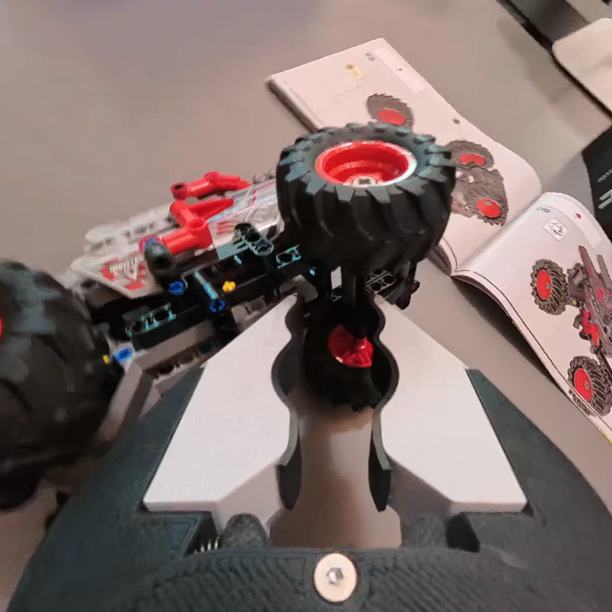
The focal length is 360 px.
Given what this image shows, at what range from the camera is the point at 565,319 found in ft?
0.754

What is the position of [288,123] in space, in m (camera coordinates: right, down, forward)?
(-0.009, -0.129, 0.267)

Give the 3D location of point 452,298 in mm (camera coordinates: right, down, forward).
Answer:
(99, -4, 231)

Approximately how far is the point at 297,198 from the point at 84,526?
0.087 metres

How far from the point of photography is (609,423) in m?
0.211

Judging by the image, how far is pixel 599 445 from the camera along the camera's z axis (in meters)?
0.204

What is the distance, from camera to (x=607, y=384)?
0.730ft

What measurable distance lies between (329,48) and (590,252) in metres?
0.263

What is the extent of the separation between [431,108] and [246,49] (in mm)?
152

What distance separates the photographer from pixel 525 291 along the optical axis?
0.225 metres

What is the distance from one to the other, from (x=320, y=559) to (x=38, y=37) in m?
0.339

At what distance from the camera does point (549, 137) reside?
12.52 inches

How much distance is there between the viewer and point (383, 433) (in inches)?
2.86

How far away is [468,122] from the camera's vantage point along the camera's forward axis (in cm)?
29.9

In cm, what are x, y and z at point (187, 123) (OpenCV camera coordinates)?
(-7.5, -11.8, 25.1)

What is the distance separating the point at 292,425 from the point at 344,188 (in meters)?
0.062

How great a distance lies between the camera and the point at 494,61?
348 mm
